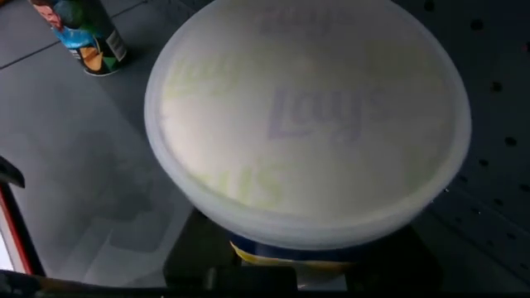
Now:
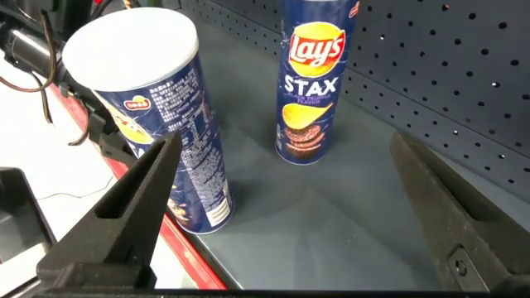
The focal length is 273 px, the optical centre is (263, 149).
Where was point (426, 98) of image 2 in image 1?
[502, 200]
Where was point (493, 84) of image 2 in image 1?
out of view
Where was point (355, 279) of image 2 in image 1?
out of view
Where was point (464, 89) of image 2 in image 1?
out of view
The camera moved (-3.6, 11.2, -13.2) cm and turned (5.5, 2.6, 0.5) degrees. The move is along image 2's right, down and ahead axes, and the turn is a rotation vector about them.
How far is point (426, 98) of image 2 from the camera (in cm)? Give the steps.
Match in image 1: (502, 200)
Lens distortion: small
With the camera's turn undone = (502, 200) rotated by (-5.5, -2.6, -0.5) degrees = (486, 223)
Parallax in y = 223 - 98 = 125 px
Pixels from centre = 223 - 149 = 74 px
Depth = (focal length * move down - pixels from centre * move ahead) / parallax = (273 * 11.2 - 74 * (-13.2)) / 125 = (3057.6 - (-976.8)) / 125 = 4034.4 / 125 = 32.3 cm
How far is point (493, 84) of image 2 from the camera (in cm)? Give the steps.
Match in image 1: out of view, so can't triangulate
Depth by eye ≈ 26.4 cm
